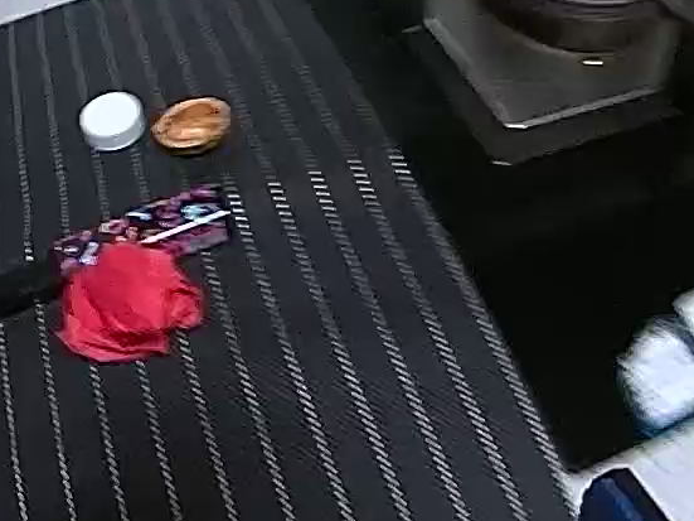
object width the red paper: 57 mm
